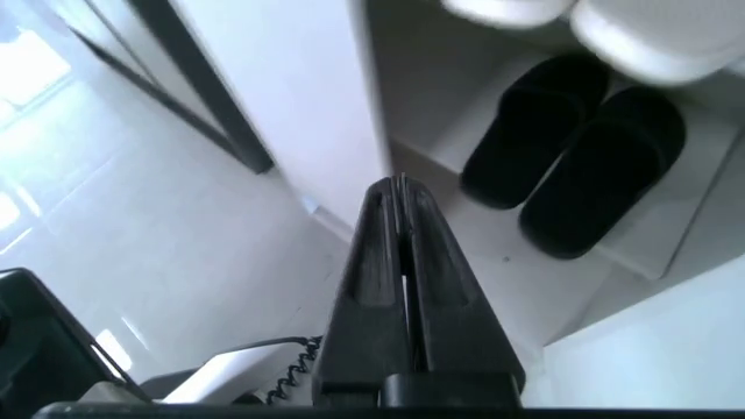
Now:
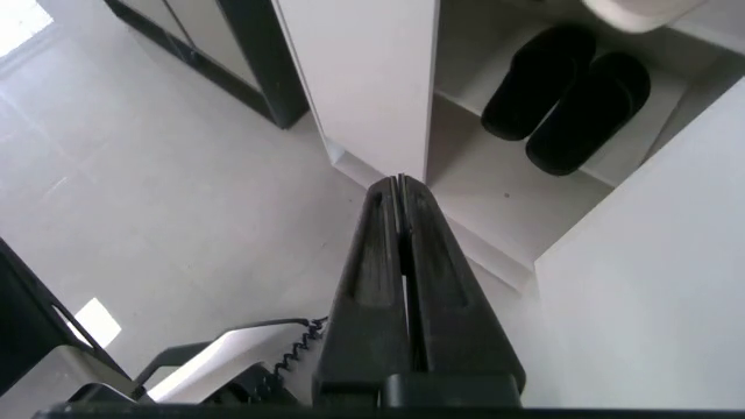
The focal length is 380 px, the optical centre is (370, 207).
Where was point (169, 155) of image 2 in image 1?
[136, 205]
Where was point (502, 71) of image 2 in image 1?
[486, 118]
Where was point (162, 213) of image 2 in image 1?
[124, 271]
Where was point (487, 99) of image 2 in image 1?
[467, 155]
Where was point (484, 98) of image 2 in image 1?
[464, 153]
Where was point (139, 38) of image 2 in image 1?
[116, 80]
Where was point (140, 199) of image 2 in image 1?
[102, 255]
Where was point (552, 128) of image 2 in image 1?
[553, 193]
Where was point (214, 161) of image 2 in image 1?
[183, 211]
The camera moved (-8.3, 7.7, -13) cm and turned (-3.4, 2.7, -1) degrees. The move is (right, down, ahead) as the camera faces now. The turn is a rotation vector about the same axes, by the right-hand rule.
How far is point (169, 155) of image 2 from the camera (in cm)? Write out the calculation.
Match in image 1: (136, 205)
Lens distortion: small
With the camera's turn undone = (136, 205) rotated by (3.4, -2.7, 1) degrees = (110, 178)
Disparity in x = 110 - 169 = -59 px
Pixels from centre = 110 - 370 = -260 px
Depth = (focal length * move right - pixels from centre * move ahead) / disparity = (380 * (-8.3) - (-260) * (-13)) / (-59) = (-3154 - 3380) / (-59) = -6534 / (-59) = 110.7 cm
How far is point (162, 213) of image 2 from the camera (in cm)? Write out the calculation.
Match in image 1: (124, 271)
Lens distortion: small
With the camera's turn undone = (124, 271) rotated by (3.4, -2.7, 1) degrees = (99, 245)
Disparity in x = 99 - 162 = -63 px
Pixels from centre = 99 - 370 = -271 px
Depth = (focal length * move right - pixels from centre * move ahead) / disparity = (380 * (-8.3) - (-271) * (-13)) / (-63) = (-3154 - 3523) / (-63) = -6677 / (-63) = 106.0 cm
